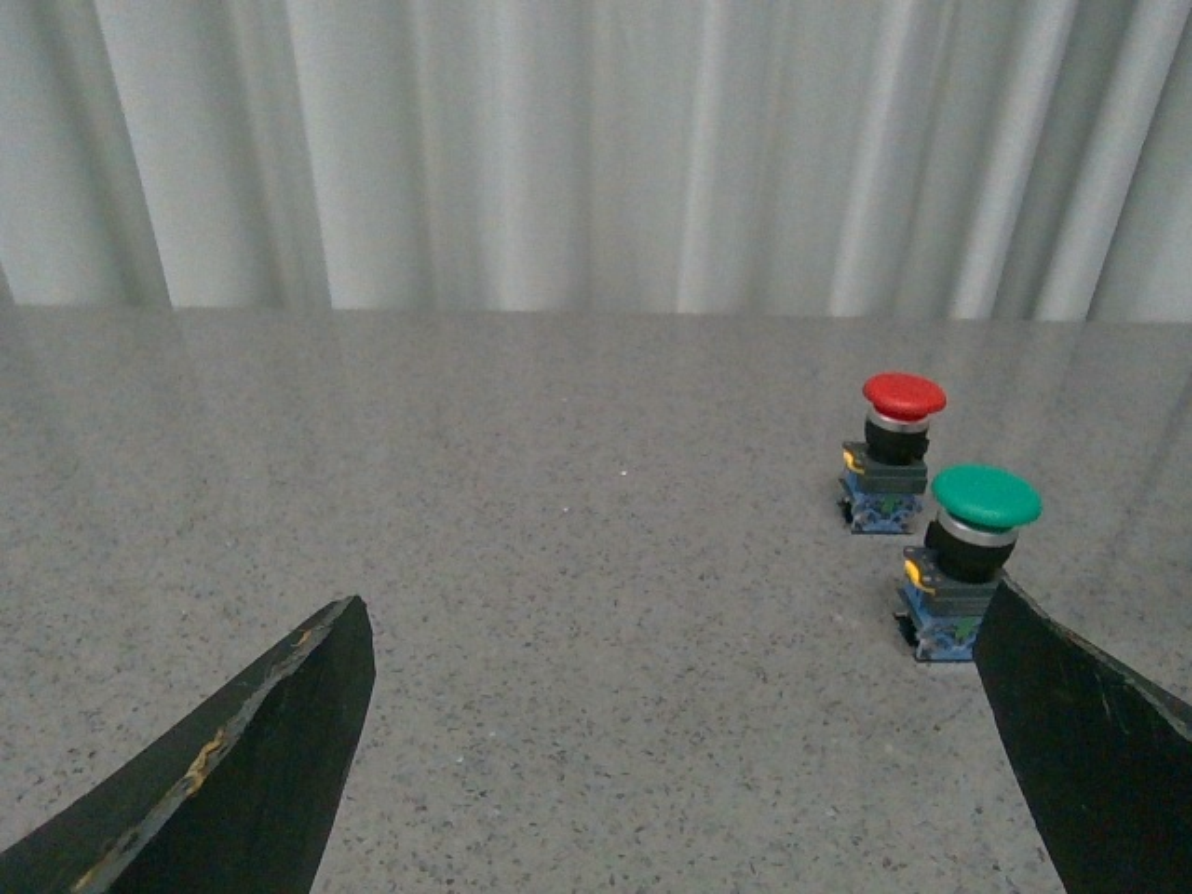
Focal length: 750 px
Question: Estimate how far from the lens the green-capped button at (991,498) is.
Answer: 10.6 in

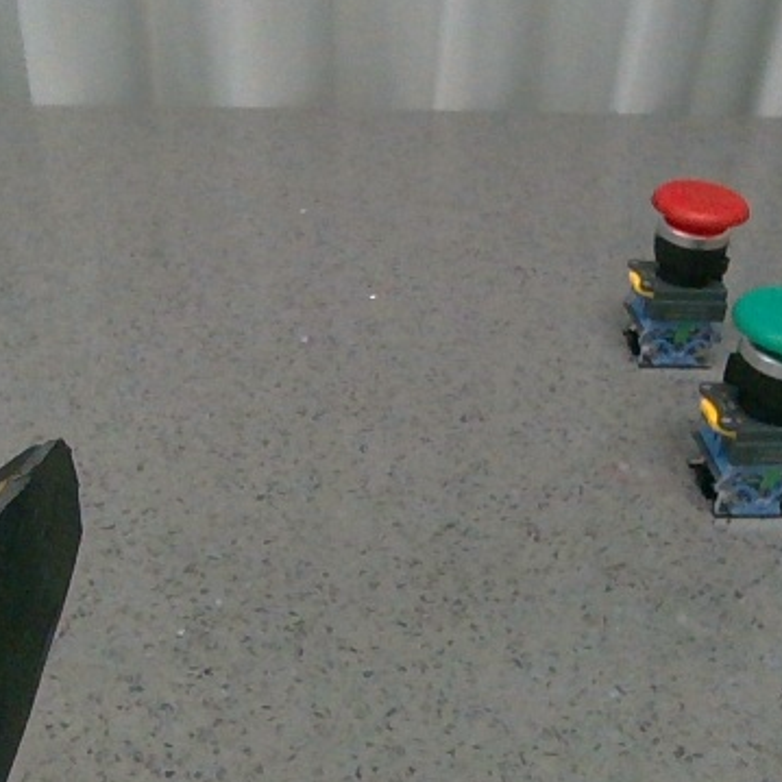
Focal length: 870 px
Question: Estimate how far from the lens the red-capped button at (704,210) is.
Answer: 13.7 in

